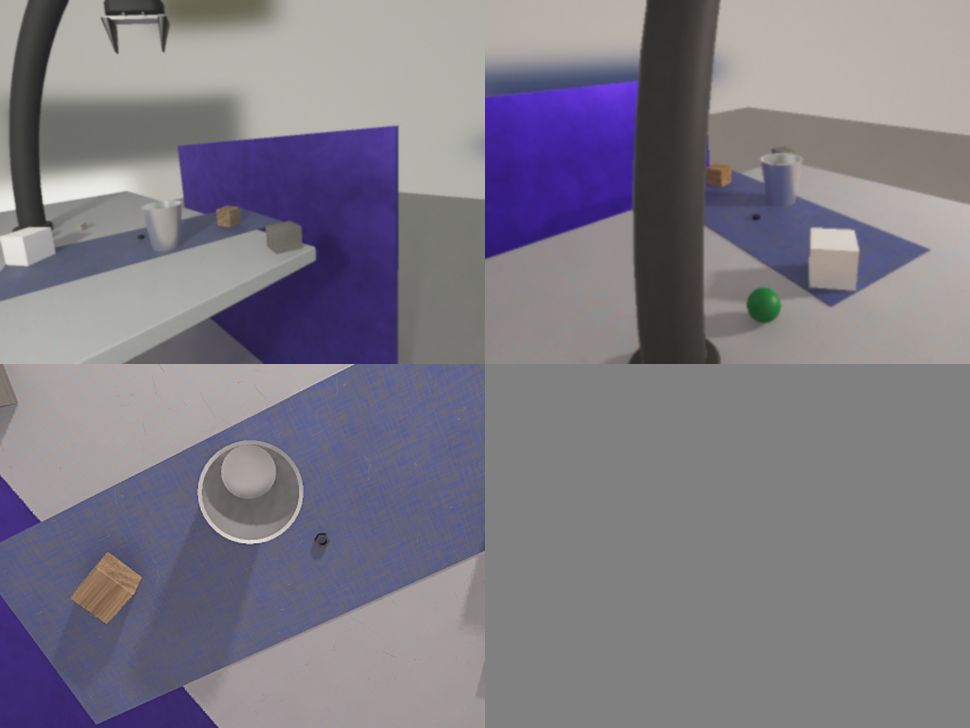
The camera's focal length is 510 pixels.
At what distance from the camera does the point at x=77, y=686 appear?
546 millimetres
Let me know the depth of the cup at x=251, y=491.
473 millimetres
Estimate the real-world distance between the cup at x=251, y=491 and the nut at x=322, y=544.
88 millimetres
